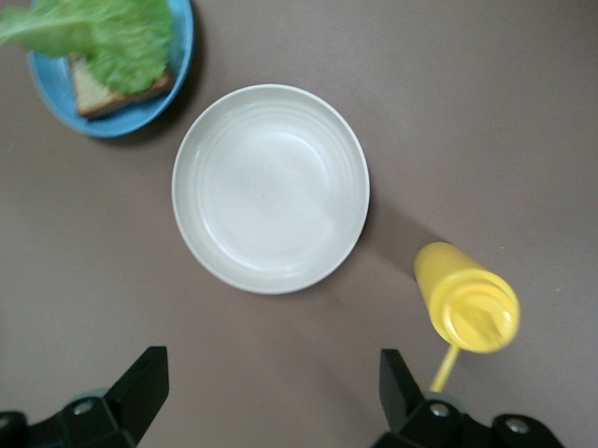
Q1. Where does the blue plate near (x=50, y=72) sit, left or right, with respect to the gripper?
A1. left

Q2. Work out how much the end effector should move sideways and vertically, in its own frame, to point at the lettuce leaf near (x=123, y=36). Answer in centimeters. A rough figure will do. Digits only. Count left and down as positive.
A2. (+16, -22)

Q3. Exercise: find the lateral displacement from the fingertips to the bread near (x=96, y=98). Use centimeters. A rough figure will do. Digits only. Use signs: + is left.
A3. +20

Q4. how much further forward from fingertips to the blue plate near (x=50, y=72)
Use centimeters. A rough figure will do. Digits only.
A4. 26

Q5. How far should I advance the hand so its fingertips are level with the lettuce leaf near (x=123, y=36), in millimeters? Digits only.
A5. 215

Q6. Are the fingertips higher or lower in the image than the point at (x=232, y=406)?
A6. higher

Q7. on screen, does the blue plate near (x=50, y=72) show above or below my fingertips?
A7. above

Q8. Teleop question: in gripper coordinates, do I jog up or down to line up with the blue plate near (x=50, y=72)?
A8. up

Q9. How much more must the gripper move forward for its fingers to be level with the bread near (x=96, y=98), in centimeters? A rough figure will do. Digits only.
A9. 24

